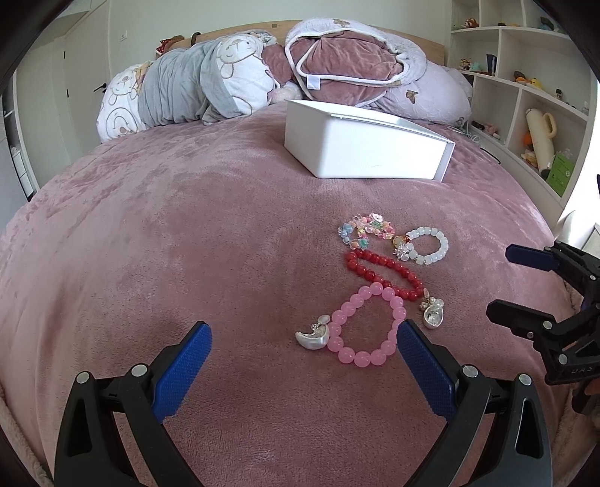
> camera to the surface at (233, 141) distance pls
A rough figure will do.
37 cm
> camera to the surface at (226, 285) distance pls
A rough figure will do.
16 cm
> camera to the surface at (275, 259) distance pls
A rough figure will do.
20 cm
> camera to the surface at (460, 191) distance pls
A rough figure will do.
36 cm
> camera to the surface at (160, 162) distance pls
A rough figure will do.
37 cm
> camera to the surface at (273, 184) distance pls
A rough figure will do.
28 cm
> What depth would a depth sensor at the camera report for the surface at (387, 236)? A rough figure will do.
25 cm
